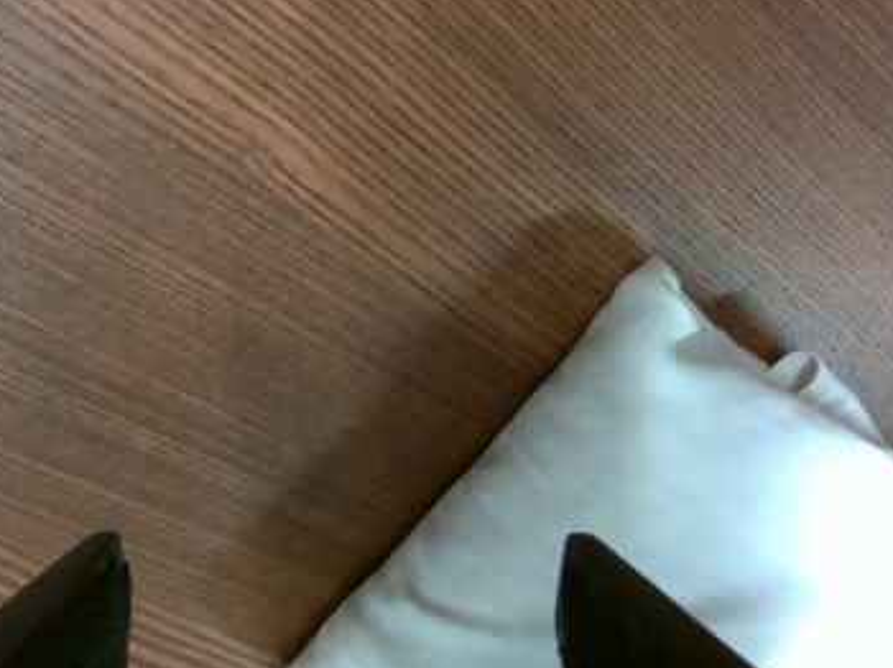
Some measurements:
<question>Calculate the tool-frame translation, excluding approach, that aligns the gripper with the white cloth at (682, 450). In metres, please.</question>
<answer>right by 0.081 m, down by 0.052 m</answer>
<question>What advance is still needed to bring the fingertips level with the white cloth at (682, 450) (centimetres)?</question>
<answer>9.1 cm</answer>
